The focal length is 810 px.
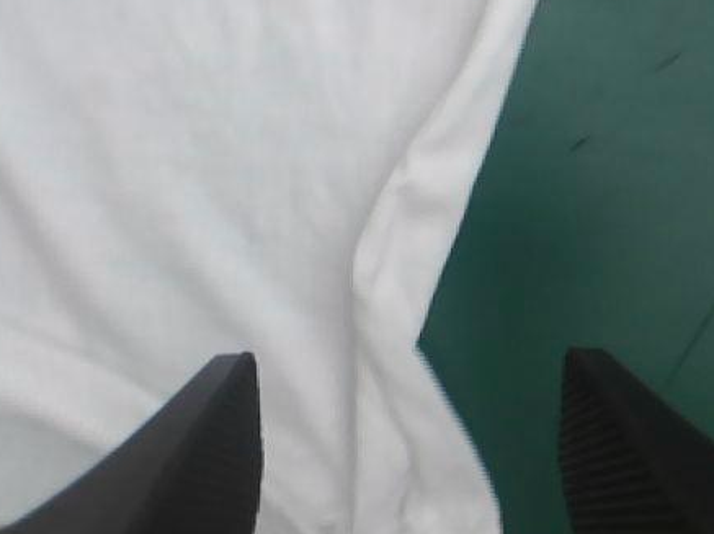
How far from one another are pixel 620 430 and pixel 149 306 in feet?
0.604

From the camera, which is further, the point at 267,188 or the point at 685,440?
the point at 267,188

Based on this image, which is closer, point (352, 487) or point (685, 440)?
point (685, 440)

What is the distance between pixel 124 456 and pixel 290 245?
0.496 ft

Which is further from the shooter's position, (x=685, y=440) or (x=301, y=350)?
(x=301, y=350)

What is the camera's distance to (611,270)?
230 millimetres

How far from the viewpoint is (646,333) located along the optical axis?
23.3 cm

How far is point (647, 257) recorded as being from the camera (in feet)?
0.747

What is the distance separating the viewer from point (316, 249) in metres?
0.240

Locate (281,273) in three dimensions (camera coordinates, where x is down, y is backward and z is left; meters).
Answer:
(0.002, -0.243, 0.022)

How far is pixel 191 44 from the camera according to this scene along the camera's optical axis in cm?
22.6

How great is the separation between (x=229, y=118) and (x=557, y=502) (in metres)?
0.150

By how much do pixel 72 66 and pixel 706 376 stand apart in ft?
0.674

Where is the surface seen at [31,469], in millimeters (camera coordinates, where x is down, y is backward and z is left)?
(63, -268, 102)

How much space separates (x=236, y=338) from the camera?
0.820 feet

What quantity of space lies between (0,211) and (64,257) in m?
0.024

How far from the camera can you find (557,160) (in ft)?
0.737

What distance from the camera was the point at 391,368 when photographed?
0.244 m

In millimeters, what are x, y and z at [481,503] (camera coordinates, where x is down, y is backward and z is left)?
(71, -250, -38)

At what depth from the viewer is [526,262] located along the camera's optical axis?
0.233 meters

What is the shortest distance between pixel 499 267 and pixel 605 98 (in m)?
0.056
